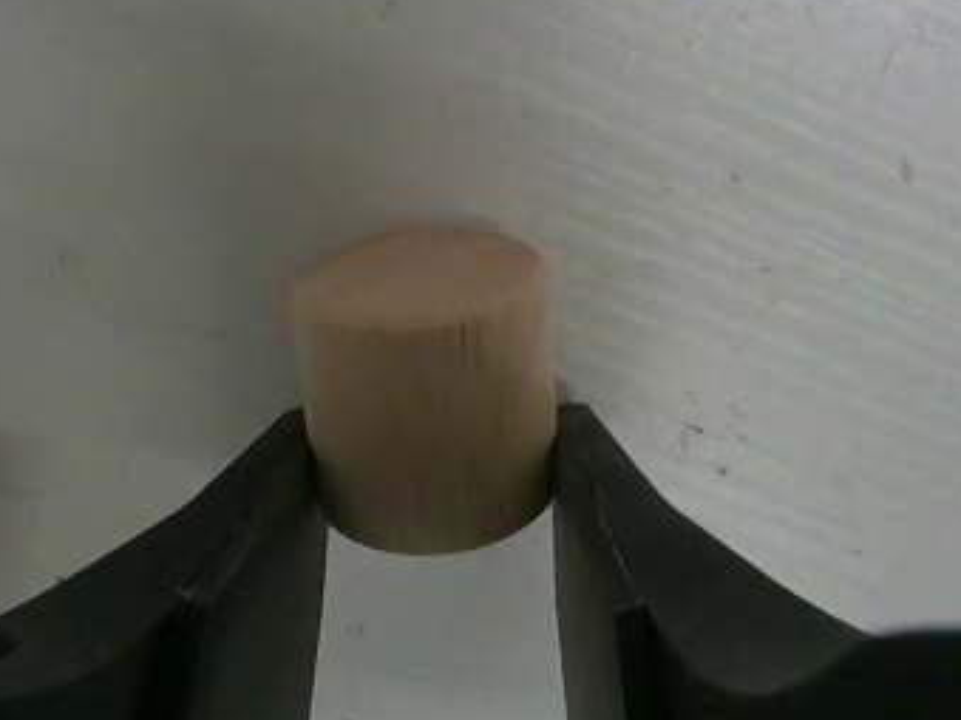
How long do you think the round peg at (420,364) is (millimeters)? Answer in JSON.
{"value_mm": 39}
how wide the round peg at (420,364) is (millimeters)? Answer in JSON.
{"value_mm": 28}
How far into the scene is the round peg at (420,364), counting from the camera (millimeters)? Answer in JSON.
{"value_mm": 116}
